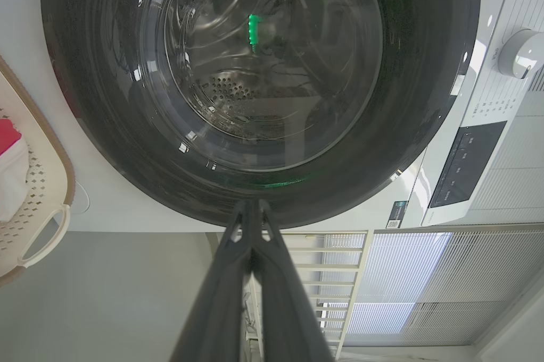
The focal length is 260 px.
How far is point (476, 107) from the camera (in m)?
0.346
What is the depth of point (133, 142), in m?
0.365
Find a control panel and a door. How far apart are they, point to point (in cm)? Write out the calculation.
Control panel: at (463, 165), depth ~ 39.8 cm
Door: at (113, 154), depth ~ 37.2 cm
Difference in the image plane ~ 52.9 cm
Depth difference = 39.8 - 37.2 = 2.6 cm
Straight-line distance = sqrt(difference in the image plane**2 + depth difference**2) = sqrt(52.9**2 + 2.6**2) = 53.0 cm
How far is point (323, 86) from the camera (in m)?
0.362
